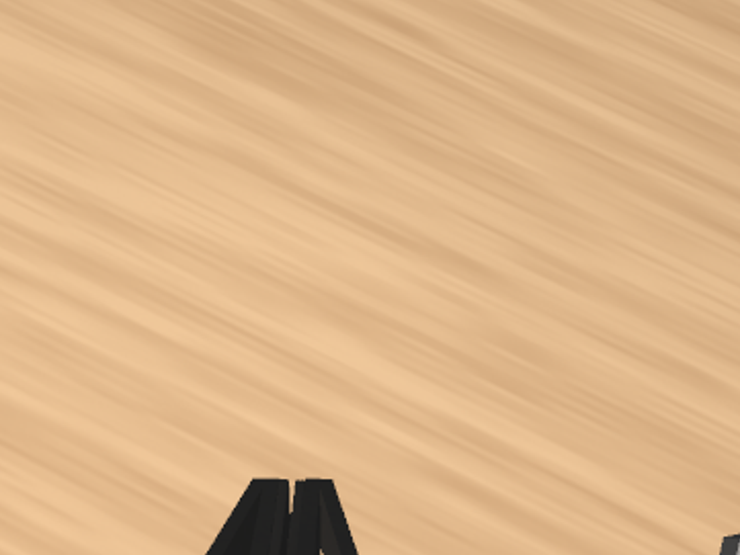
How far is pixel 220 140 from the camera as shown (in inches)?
7.03

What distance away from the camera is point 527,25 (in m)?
0.19

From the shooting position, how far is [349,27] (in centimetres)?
18.5

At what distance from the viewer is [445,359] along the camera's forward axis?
17.4 centimetres

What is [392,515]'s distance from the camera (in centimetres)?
16.7

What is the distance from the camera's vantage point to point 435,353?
0.570 feet

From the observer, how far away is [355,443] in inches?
6.67
